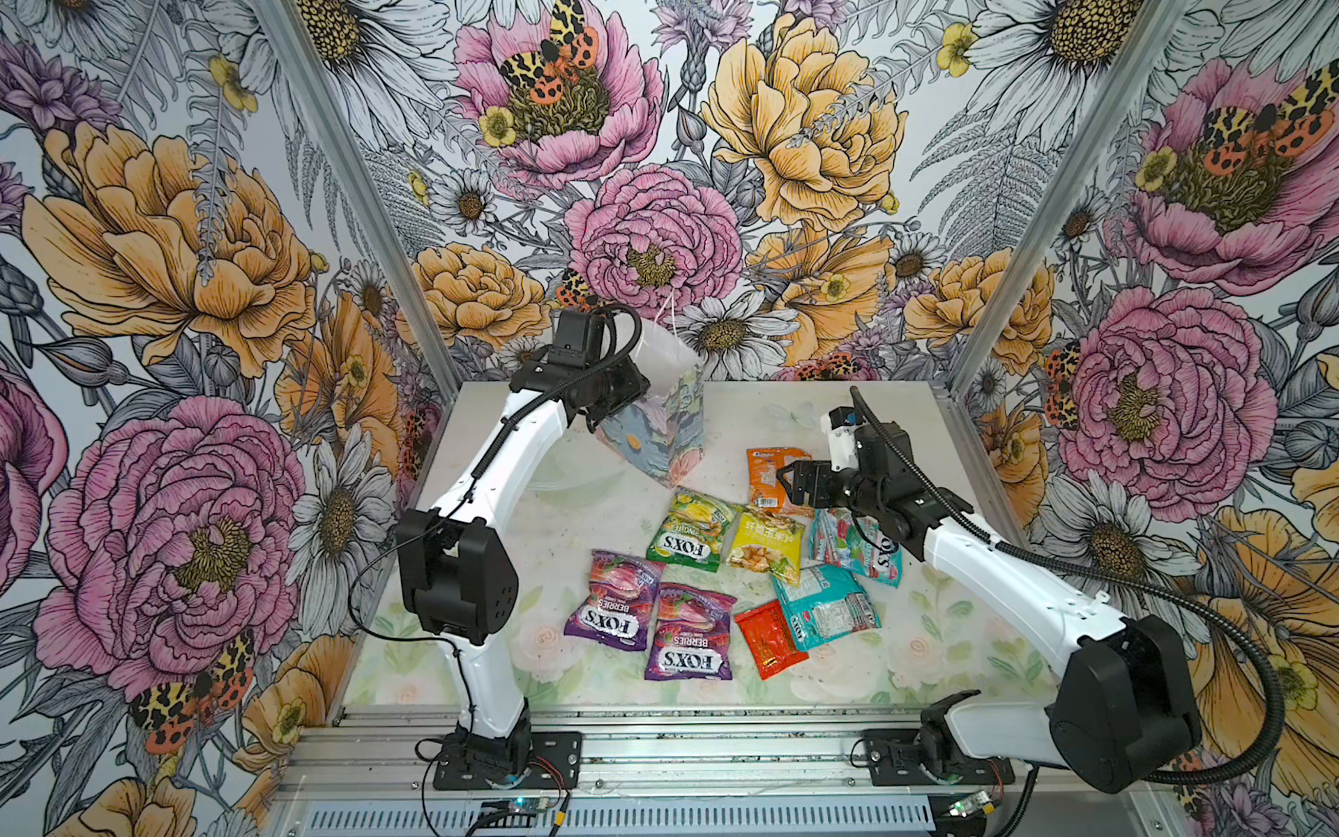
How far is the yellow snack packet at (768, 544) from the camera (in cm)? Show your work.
Edges: (736, 532), (801, 556)
True size ~ 12.3 cm
Size in pixels = sqrt((801 - 736)**2 + (556 - 532)**2) = 69 px
Focal length ~ 530 px
Distance = focal length * true size / size in pixels = 530 * 12.3 / 69 = 94.5 cm
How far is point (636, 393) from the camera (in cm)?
78.2
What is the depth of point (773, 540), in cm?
95.2
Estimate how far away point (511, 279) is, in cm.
106.4
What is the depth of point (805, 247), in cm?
101.3
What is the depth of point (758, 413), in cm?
121.5
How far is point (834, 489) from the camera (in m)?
0.751
